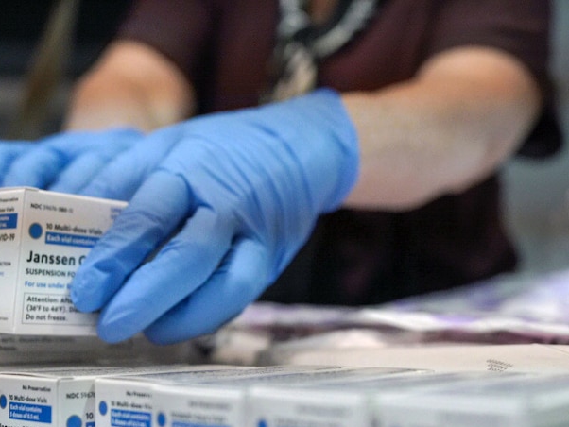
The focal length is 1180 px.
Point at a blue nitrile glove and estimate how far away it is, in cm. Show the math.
Location: (213, 214)
Edge pixels: (85, 311), (343, 110)
Apparent size = sqrt((343 - 85)**2 + (311 - 110)**2) = 327 px
Real size ~ 14.9 cm
Depth = focal length * real size / apparent size = 1180 * 14.9 / 327 = 53.8 cm
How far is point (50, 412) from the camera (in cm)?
43.1
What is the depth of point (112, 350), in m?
0.54
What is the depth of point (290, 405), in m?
0.39
